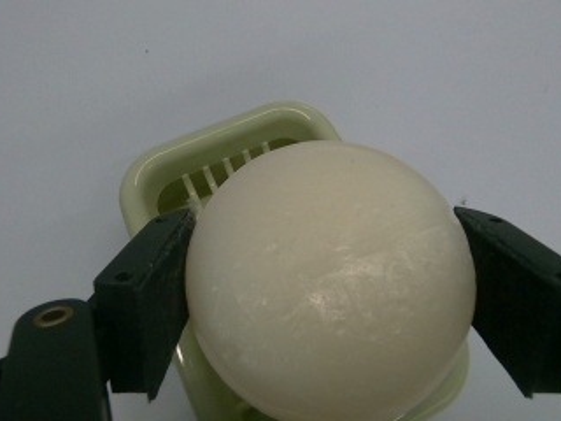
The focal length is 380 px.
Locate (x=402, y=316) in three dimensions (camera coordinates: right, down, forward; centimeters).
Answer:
(2.3, 2.0, 7.1)

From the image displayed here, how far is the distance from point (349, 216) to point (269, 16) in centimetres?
18.1

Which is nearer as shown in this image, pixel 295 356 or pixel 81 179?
pixel 295 356

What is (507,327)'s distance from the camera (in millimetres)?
77

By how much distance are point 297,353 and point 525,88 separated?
0.664 feet

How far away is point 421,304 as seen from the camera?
0.072 metres

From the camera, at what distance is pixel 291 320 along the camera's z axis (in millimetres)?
70

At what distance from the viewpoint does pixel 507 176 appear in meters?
0.177

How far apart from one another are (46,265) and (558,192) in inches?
8.97

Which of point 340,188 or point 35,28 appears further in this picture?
point 35,28

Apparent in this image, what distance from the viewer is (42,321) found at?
6.4 cm

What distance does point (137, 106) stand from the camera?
189 millimetres

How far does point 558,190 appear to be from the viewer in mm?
174

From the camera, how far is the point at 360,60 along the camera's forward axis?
8.04 inches

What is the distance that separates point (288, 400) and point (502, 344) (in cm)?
4.7

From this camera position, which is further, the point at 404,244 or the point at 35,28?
the point at 35,28

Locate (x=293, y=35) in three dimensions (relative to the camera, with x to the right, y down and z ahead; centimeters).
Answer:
(0.7, -9.7, 21.1)
